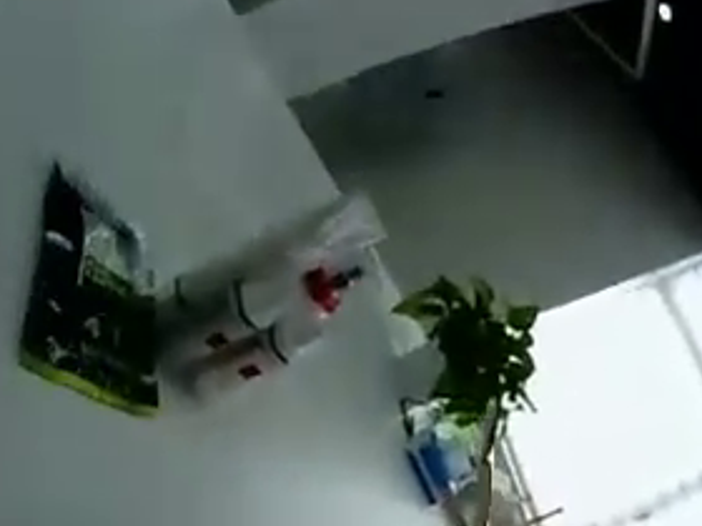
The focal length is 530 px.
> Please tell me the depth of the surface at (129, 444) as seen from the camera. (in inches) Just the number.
11.2
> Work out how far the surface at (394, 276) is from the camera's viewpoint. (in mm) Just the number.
2886
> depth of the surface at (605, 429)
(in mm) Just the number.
2248
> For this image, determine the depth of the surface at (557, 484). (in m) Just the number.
2.214
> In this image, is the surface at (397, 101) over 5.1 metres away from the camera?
No
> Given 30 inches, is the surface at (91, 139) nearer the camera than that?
Yes
